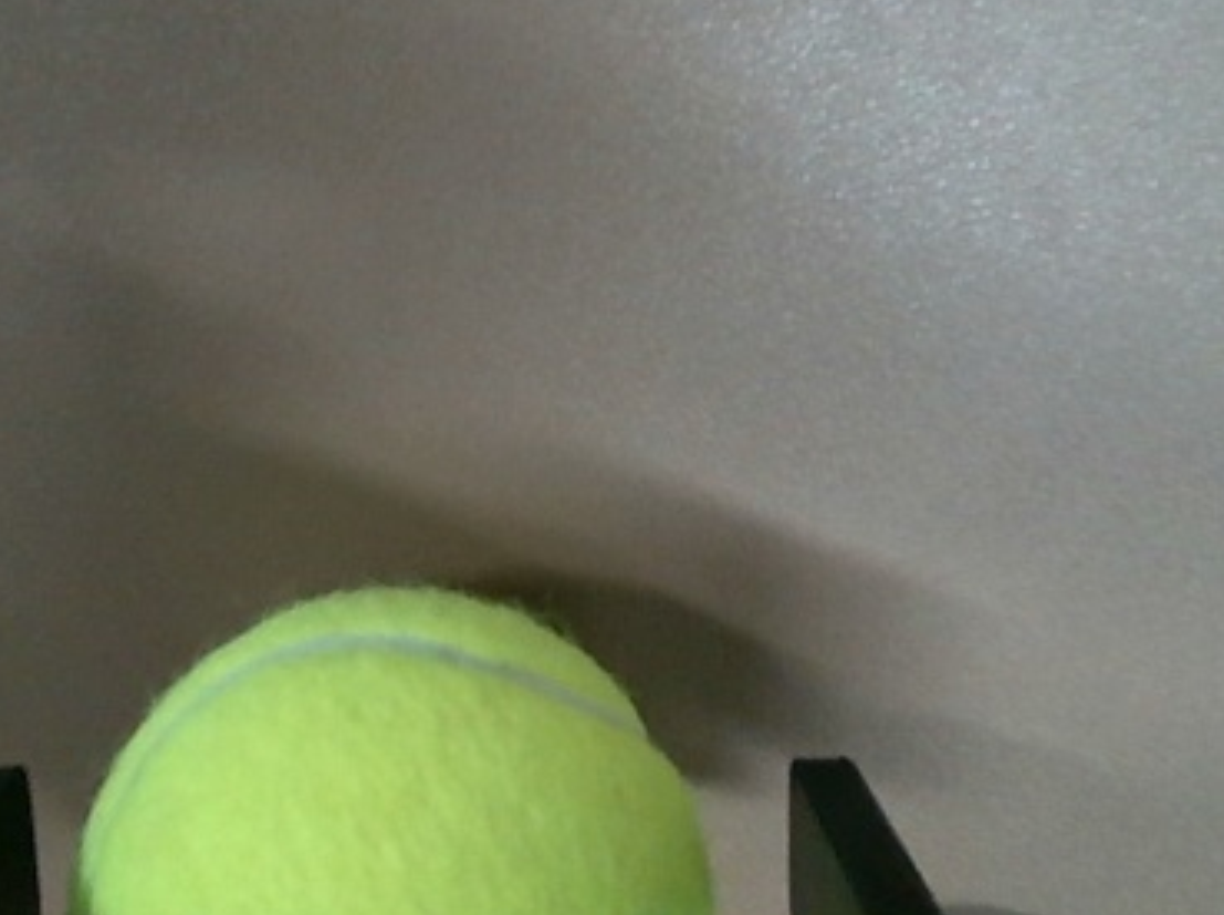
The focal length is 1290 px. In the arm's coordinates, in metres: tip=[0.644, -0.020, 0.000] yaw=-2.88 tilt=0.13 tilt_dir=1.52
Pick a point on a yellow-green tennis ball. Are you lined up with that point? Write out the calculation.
Yellow-green tennis ball: pixel (399, 880)
Going straight down, the gripper lands at: (417, 781)
Offset right in the image ≈ 0.004 m
Offset up in the image ≈ 0.023 m (as if seen from straight overhead; perspective puts the point's pixel below the landing spot)
Image right, in the arm's axes = (cos(yaw), sin(yaw)) = (cos(-2.88), sin(-2.88)) = (-0.966, -0.259)
Image up, in the arm's axes = (-sin(yaw), cos(yaw)) = (0.259, -0.966)
Move = offset right · image right + offset up · image up = 0.004 · (-0.966, -0.259) + 0.023 · (0.259, -0.966) = (0.002, -0.023) m
Goal = tip + move = (0.644, -0.020) + (0.002, -0.023) = (0.646, -0.043) m
Distance to move = √(0.002² + (-0.023)²) = 0.023 m
Lined up (within 0.02 m)? 0.023 ≥ 0.02, so no
